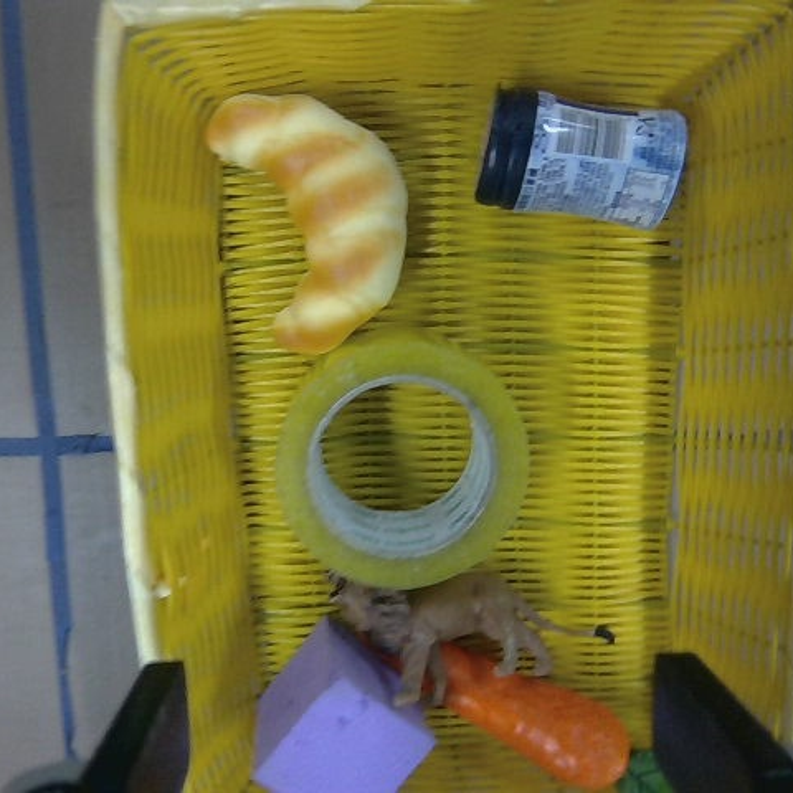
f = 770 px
Query: If the small bottle located at <559, 156> switched sides relative to the gripper, would it end up on the camera's left? Format: JSON
Result: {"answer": "yes"}
Query: With a horizontal ruler's zero at the left edge of the photo, which has the larger reading, the tape located at <400, 549> or the small bottle located at <559, 156>? Format: JSON
Result: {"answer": "the small bottle"}
